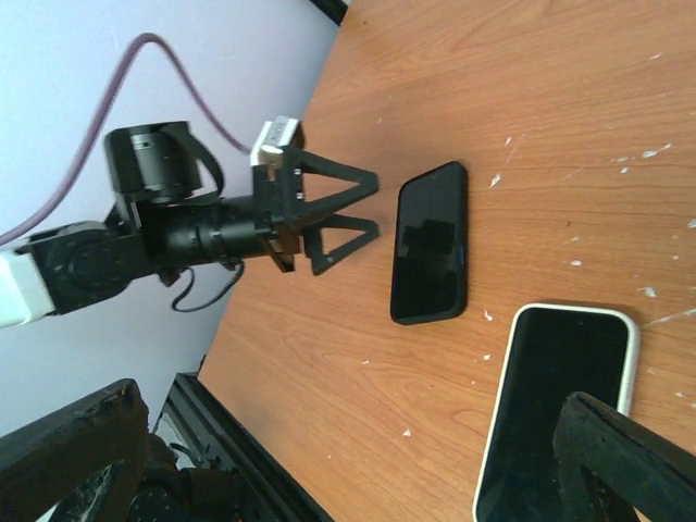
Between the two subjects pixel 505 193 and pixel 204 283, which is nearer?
pixel 505 193

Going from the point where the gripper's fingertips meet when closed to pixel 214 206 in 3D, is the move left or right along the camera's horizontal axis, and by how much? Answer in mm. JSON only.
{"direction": "left", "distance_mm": 116}

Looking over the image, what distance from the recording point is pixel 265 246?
0.352 metres

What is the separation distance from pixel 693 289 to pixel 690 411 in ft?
0.216

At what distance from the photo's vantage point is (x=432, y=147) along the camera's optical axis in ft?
1.457

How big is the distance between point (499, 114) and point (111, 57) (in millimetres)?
559

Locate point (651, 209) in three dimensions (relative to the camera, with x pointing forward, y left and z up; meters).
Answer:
(0.264, -0.191, 0.031)

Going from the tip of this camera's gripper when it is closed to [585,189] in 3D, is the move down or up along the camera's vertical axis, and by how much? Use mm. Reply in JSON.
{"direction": "up", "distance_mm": 82}

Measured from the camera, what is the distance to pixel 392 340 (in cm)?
38.8

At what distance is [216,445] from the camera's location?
1.720ft

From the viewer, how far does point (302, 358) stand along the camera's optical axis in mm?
479

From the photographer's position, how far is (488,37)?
1.445 ft

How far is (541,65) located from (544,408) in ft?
0.958

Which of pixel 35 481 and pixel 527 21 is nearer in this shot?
pixel 35 481

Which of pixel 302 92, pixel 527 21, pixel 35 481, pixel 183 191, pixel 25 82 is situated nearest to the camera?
pixel 35 481

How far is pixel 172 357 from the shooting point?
714 mm

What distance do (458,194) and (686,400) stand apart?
0.724ft

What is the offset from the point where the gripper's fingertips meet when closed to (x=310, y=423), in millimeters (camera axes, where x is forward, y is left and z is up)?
(333, 39, -134)

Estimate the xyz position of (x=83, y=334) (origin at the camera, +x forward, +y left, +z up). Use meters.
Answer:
(0.635, 0.398, -0.114)

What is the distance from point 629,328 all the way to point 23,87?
72.6cm

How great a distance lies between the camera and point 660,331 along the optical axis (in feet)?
0.782

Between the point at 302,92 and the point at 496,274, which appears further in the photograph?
the point at 302,92

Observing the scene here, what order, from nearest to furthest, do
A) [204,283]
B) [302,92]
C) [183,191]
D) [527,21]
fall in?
[183,191]
[527,21]
[204,283]
[302,92]

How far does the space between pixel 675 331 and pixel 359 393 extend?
0.250 meters

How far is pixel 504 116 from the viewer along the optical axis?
385 millimetres

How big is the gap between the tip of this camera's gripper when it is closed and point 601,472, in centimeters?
5.0

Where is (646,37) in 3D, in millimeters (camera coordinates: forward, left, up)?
(310, -220, 163)
